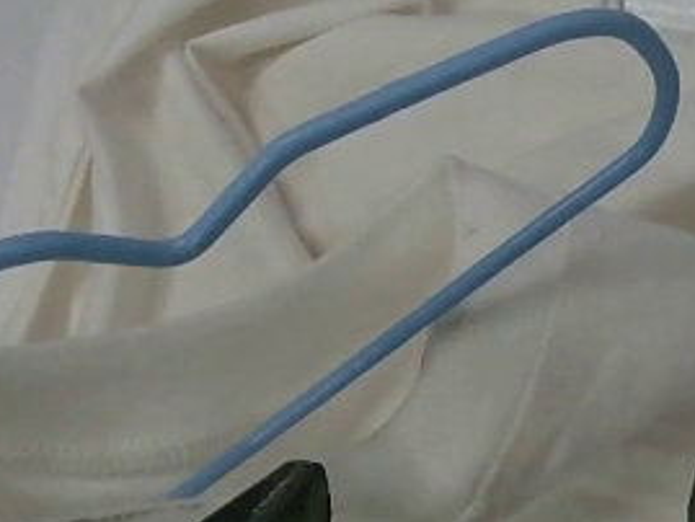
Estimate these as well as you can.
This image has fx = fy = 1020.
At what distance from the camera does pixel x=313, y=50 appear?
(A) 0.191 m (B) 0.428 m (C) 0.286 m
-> C
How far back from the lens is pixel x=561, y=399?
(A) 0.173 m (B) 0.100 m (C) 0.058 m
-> A
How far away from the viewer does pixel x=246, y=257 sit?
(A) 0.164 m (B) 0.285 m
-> B
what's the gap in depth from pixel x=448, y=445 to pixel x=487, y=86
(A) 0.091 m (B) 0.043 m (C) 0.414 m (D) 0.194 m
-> A
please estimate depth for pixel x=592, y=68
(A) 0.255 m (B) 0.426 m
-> A
